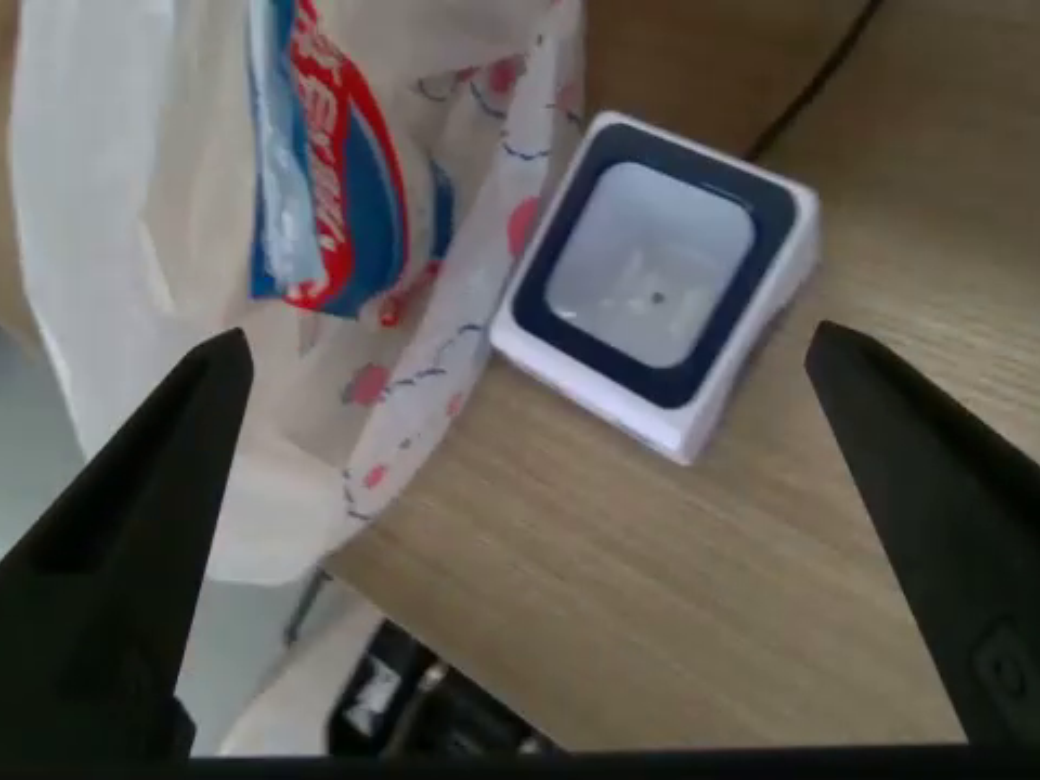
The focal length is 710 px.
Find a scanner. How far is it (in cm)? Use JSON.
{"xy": [657, 282], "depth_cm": 25.9}
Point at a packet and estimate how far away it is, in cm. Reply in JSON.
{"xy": [321, 163], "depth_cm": 27.7}
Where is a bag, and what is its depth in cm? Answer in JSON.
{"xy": [148, 326], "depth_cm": 29.5}
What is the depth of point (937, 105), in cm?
28.7
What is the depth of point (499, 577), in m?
0.326
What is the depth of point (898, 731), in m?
0.256
